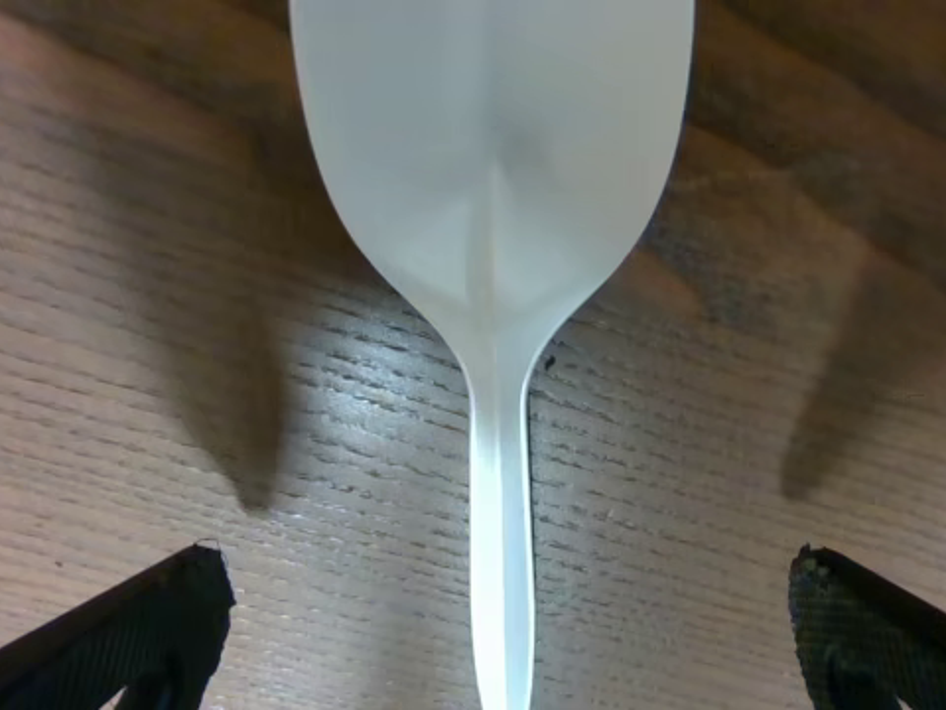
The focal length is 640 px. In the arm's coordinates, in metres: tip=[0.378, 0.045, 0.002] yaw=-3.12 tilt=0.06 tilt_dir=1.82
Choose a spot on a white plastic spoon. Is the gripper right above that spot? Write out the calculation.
White plastic spoon: at (493, 107)
Spot straight below the gripper: (495, 523)
Offset right in the picture ≈ -0.001 m
Offset up in the picture ≈ 0.066 m
Picture right, in the arm's axes = (cos(yaw), sin(yaw)) = (cos(-3.12), sin(-3.12)) = (-1.000, -0.022)
Picture up, in the arm's axes = (-sin(yaw), cos(yaw)) = (0.022, -1.000)
Move = offset right * picture right + offset up * picture up = -0.001 * (-1.000, -0.022) + 0.066 * (0.022, -1.000) = (0.002, -0.066) m
New position = tip + move = (0.378, 0.045) + (0.002, -0.066) = (0.380, -0.021) m
Length of the move = sqrt(0.002^2 + (-0.066)^2) = 0.066 m
Lined up (within 0.02 m)? 0.066 >= 0.02, so no
